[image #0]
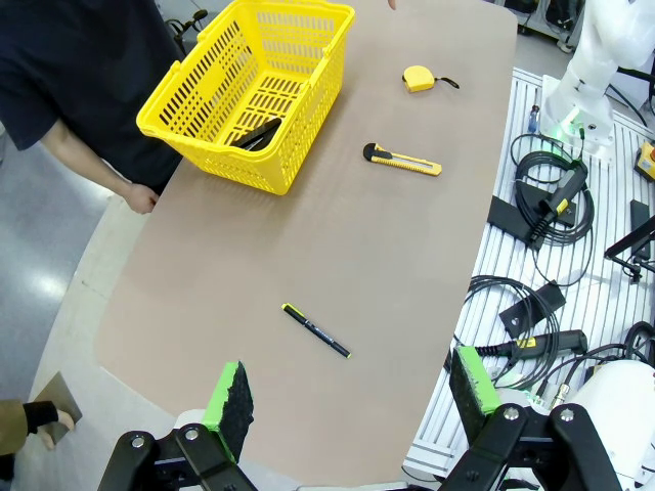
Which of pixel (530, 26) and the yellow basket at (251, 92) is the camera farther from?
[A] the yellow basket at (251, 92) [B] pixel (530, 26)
B
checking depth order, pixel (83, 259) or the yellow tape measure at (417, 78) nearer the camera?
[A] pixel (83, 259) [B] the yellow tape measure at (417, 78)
B
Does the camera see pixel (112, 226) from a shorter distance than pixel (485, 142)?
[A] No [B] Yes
A
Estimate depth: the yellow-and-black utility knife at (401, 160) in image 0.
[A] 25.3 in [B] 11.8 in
A
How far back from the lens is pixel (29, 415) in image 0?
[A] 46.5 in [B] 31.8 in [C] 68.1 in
A
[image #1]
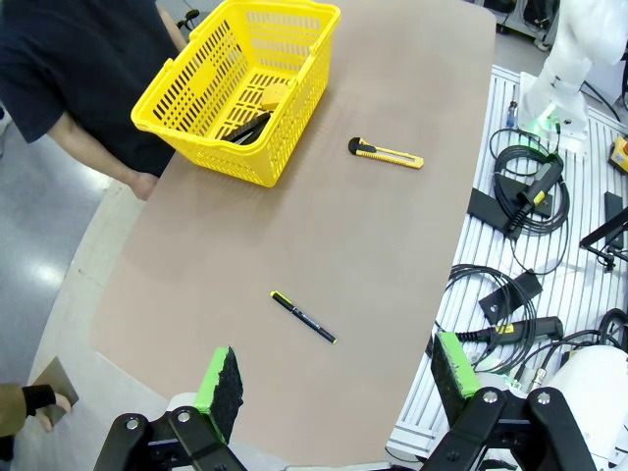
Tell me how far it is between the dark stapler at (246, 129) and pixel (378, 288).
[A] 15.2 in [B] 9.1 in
A
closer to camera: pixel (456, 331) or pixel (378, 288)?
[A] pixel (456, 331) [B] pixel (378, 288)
B
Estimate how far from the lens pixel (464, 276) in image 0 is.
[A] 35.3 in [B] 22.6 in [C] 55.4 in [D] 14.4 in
B
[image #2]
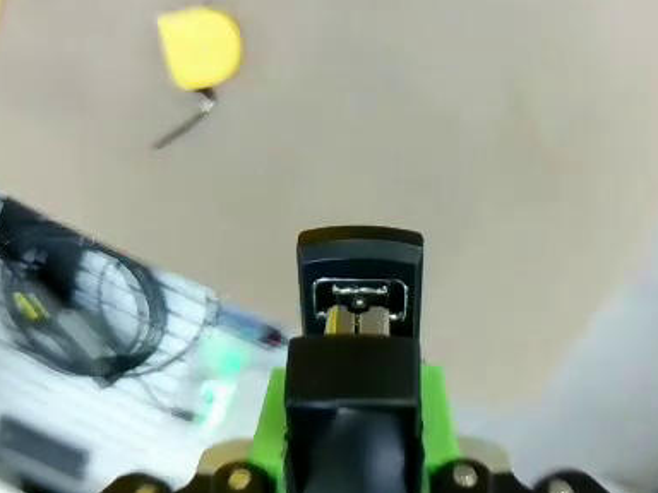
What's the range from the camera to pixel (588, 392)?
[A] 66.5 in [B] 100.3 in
A
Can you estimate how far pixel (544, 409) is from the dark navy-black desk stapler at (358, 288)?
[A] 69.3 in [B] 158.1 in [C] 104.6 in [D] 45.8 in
A
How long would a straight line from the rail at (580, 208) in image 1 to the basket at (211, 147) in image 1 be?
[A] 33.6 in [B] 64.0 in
A
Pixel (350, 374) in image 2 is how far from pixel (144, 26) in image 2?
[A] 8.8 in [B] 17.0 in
B
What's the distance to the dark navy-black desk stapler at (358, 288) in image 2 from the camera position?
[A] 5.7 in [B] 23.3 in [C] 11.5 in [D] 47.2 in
A
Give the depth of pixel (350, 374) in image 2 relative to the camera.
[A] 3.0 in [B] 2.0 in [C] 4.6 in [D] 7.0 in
C
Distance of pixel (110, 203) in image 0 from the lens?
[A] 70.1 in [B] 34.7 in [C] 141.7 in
A
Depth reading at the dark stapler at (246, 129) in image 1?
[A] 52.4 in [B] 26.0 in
B
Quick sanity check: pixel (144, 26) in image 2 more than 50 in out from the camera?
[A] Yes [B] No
B
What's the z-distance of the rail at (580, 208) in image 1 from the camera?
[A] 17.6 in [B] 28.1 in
B
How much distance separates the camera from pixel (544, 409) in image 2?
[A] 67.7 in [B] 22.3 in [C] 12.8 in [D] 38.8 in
A
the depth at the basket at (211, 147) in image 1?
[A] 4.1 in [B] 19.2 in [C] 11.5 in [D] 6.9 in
B
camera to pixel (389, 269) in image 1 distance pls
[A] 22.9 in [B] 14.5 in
A
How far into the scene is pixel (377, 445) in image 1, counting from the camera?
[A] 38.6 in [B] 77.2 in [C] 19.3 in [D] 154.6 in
C
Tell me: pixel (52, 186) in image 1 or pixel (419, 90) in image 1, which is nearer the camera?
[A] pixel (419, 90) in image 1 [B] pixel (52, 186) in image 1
A
